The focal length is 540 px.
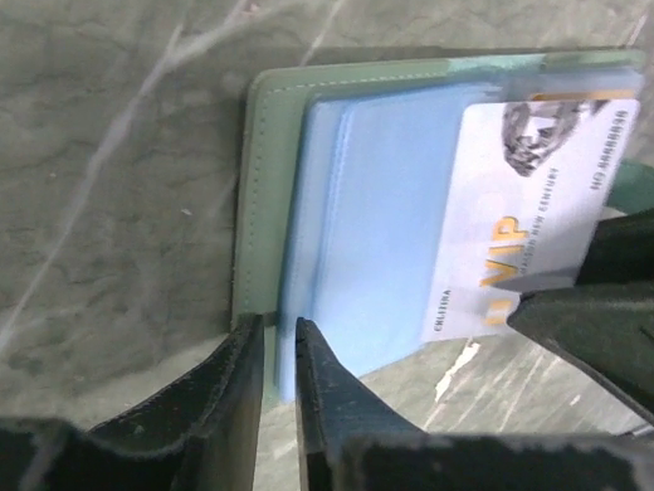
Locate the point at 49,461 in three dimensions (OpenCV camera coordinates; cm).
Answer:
(-1.7, 1.3, 3.2)

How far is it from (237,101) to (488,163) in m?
0.078

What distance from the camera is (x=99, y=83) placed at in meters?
0.101

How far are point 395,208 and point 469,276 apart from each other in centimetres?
4.4

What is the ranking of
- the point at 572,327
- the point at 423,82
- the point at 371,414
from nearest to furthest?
the point at 371,414
the point at 423,82
the point at 572,327

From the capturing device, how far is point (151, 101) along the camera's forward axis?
10.9 centimetres

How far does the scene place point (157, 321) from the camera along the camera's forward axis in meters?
0.137

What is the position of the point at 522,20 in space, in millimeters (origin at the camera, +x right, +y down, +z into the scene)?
(56, -64, 160)

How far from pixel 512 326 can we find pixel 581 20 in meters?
0.099

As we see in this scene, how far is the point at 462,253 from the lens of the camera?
6.84 inches

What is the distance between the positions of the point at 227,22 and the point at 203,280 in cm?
6.2

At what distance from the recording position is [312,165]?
0.434 feet

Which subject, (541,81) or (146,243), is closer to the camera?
(146,243)

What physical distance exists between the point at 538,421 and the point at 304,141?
0.979 feet

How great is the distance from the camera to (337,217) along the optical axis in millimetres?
142

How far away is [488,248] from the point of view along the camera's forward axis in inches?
6.91

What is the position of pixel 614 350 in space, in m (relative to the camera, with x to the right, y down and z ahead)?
(0.087, 0.032, 0.166)

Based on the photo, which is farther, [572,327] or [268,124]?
[572,327]

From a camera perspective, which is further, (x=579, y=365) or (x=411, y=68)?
(x=579, y=365)

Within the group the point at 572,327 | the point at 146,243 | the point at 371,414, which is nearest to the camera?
the point at 371,414

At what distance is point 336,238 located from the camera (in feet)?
0.478

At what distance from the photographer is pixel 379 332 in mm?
175

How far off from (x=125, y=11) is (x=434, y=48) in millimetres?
81
